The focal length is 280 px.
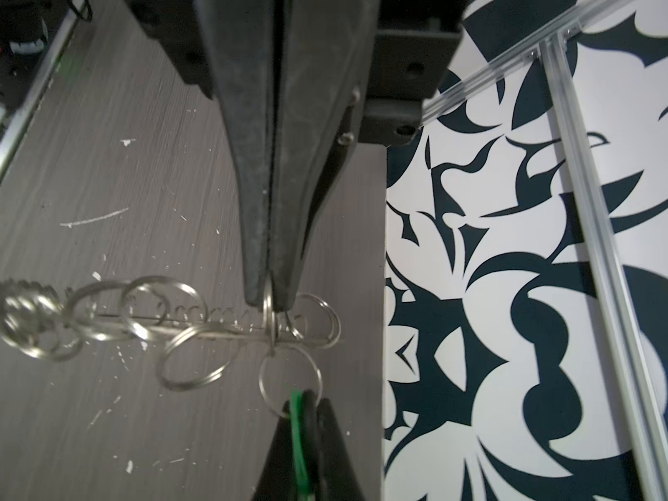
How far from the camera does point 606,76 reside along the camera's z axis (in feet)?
1.826

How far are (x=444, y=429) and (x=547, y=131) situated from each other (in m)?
0.591

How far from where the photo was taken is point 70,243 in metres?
0.326

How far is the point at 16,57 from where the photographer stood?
0.317m

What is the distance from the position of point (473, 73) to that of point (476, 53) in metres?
0.047

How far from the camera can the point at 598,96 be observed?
556 mm

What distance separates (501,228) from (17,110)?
0.805m

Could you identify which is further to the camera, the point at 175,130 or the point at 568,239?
the point at 568,239

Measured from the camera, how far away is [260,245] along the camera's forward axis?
77mm

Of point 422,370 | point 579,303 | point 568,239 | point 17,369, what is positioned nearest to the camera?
point 17,369

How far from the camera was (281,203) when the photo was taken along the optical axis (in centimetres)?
7.5

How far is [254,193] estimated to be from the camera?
7.4 cm

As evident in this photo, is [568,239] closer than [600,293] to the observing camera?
No

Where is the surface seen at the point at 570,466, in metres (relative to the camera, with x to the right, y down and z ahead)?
(0.350, 0.302, 0.455)

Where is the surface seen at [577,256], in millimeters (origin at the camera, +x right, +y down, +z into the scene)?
(405, 9, 517)

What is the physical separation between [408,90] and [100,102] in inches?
18.85

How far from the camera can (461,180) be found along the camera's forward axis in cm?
71.0
